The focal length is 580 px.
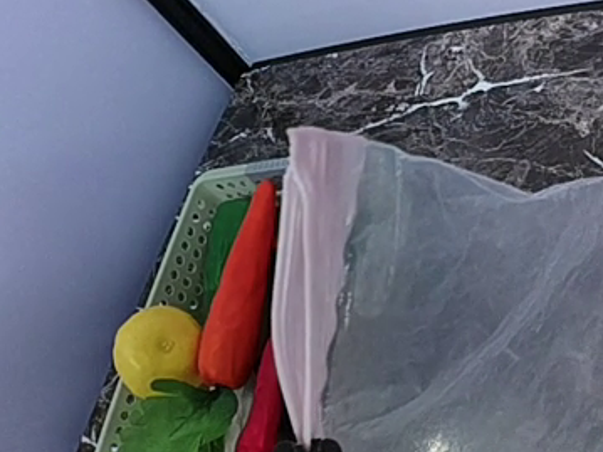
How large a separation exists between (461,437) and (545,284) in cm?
12.0

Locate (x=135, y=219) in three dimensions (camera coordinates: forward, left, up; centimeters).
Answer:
(69.1, 20.5, 0.6)

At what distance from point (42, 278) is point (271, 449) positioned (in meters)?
0.368

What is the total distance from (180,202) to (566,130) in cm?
49.2

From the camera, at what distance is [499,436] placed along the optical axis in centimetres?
34.5

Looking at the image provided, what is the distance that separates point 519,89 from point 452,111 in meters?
0.067

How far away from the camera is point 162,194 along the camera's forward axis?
2.373ft

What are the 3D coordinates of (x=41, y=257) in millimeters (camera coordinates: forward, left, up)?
(592, 286, -39)

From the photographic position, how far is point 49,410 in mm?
591

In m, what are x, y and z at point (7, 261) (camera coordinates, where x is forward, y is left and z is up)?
(0.560, 0.312, -0.043)

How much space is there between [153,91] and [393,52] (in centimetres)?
31.2

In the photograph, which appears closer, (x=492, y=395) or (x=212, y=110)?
(x=492, y=395)

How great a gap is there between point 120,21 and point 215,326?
44.9 centimetres

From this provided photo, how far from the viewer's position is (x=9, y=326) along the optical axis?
1.832 feet

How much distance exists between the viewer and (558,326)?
36.0 cm

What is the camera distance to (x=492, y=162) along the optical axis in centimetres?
46.4

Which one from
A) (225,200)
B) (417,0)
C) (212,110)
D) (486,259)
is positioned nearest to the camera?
(486,259)

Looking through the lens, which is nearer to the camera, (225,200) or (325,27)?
(225,200)

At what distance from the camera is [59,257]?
0.609 m

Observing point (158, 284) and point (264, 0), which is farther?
point (264, 0)

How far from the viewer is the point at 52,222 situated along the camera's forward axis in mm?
603

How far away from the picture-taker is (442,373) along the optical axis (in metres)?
0.389

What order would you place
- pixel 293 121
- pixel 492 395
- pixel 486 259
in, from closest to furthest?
1. pixel 492 395
2. pixel 486 259
3. pixel 293 121
